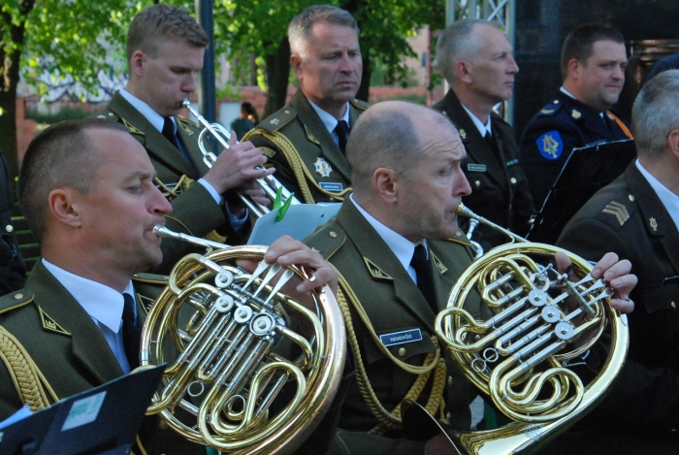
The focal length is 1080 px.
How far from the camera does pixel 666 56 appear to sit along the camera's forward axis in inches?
313

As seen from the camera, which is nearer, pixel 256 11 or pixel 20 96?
pixel 256 11

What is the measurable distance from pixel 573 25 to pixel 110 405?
8827 mm

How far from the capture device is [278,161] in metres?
4.98

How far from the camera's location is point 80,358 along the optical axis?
2662mm

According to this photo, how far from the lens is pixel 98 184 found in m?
2.87

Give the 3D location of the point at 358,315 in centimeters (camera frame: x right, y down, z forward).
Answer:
(6, 26, 323)

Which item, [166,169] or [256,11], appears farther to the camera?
[256,11]

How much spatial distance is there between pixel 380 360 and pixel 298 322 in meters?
0.45

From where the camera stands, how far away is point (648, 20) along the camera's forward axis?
1013cm

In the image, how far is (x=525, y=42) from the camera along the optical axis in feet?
33.0

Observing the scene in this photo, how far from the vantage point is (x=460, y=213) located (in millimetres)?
3864

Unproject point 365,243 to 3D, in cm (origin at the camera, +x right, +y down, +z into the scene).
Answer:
(8, 5, 341)

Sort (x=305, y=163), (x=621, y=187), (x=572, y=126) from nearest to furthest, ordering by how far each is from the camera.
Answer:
(x=621, y=187) → (x=305, y=163) → (x=572, y=126)

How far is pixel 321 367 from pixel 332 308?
180mm

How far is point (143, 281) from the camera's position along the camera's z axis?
315 cm

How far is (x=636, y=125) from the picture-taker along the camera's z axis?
169 inches

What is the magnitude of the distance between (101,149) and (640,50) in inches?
276

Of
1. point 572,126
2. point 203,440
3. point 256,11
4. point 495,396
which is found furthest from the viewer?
point 256,11

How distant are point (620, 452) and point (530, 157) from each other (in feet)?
9.52

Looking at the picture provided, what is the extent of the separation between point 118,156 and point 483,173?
10.0 feet

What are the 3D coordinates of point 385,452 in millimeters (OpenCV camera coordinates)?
(128, 624, 2998)

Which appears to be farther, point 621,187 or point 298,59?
point 298,59
